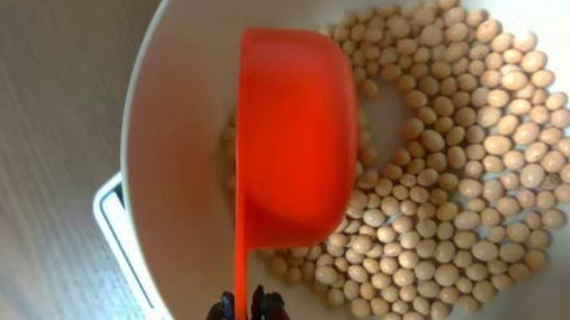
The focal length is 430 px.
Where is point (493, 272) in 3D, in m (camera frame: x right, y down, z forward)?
(0.073, 0.040, 0.156)

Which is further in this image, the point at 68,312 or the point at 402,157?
the point at 68,312

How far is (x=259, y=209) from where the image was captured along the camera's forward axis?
3.92 inches

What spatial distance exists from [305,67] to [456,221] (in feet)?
0.295

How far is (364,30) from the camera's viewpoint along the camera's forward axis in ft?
0.561

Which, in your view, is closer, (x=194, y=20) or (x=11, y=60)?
(x=194, y=20)

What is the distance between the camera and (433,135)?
0.164 metres

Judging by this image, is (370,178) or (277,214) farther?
(370,178)

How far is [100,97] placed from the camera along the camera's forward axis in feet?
0.825

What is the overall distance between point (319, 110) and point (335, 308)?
0.296 ft

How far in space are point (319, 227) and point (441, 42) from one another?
0.099 m

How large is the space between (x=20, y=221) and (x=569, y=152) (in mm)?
288

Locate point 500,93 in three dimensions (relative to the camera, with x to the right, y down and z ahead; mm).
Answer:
(75, -23, 161)

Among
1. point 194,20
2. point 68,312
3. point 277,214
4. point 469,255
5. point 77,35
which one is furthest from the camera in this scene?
point 77,35

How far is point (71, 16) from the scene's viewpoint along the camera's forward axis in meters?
0.263

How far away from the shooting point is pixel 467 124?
0.534ft

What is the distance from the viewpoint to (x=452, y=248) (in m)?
0.159

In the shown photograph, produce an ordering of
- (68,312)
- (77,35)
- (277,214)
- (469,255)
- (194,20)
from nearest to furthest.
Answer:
(277,214) → (194,20) → (469,255) → (68,312) → (77,35)

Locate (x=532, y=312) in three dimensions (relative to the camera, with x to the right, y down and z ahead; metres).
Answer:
(0.080, 0.050, 0.145)

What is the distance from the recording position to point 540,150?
0.156 metres

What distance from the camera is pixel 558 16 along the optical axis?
0.507 feet

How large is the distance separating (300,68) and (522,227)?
10.3 centimetres

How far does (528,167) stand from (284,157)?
0.101 m
